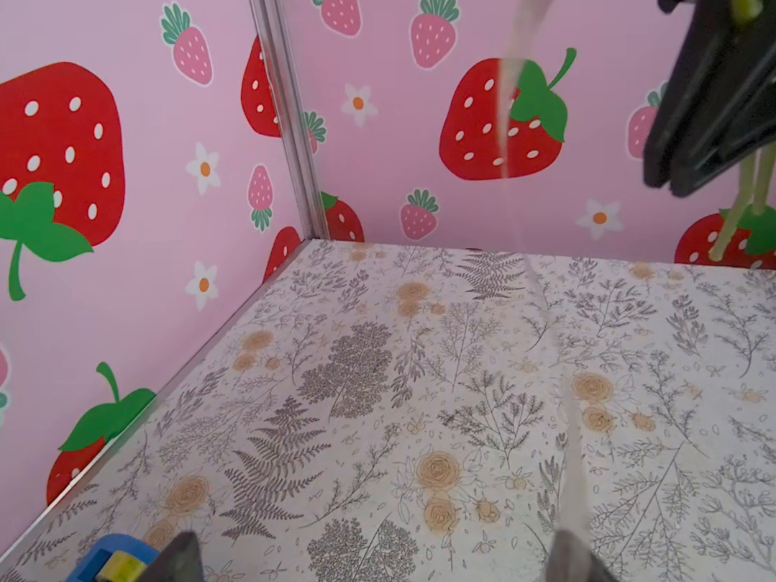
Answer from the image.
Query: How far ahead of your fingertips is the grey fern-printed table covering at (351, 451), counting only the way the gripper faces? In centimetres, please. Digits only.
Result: 27.9
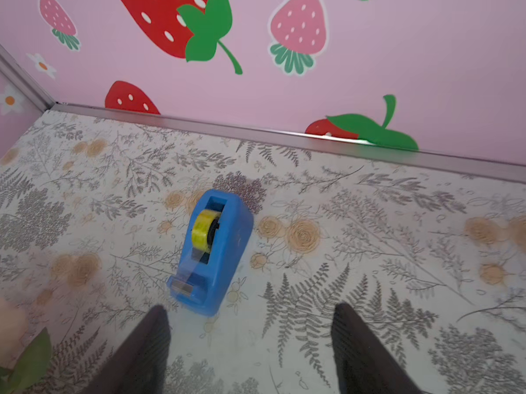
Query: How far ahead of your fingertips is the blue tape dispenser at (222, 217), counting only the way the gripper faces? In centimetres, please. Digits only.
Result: 19.8
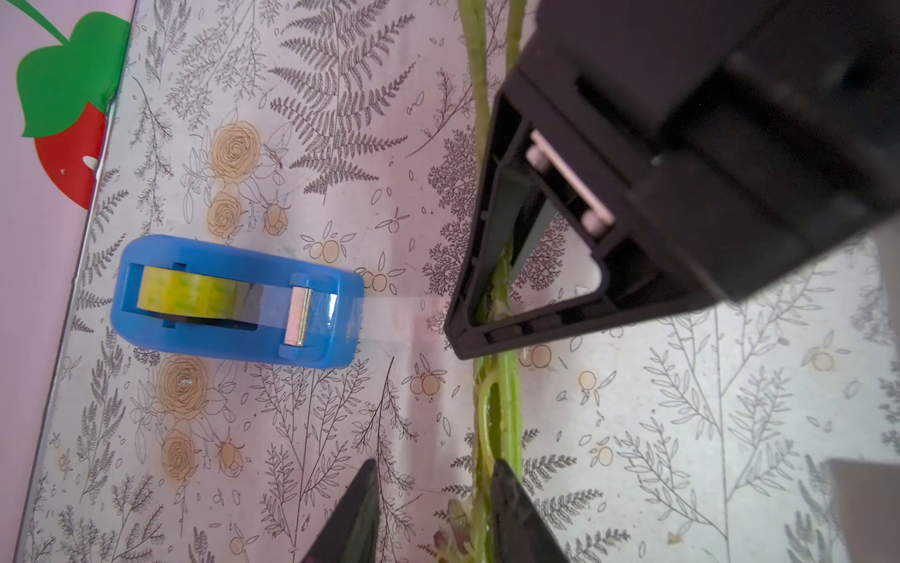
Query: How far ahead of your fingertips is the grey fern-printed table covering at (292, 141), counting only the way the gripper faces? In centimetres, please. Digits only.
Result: 15.1
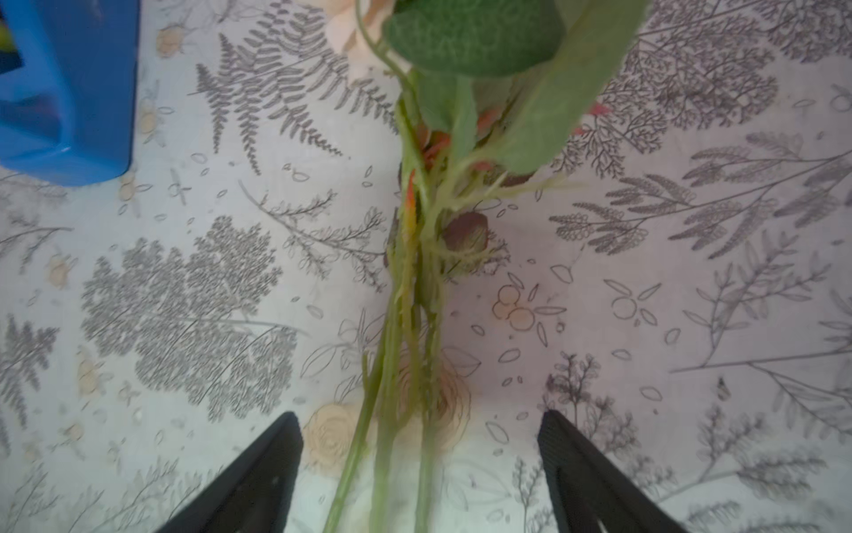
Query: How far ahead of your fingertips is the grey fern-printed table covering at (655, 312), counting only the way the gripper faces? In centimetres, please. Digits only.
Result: 2.9
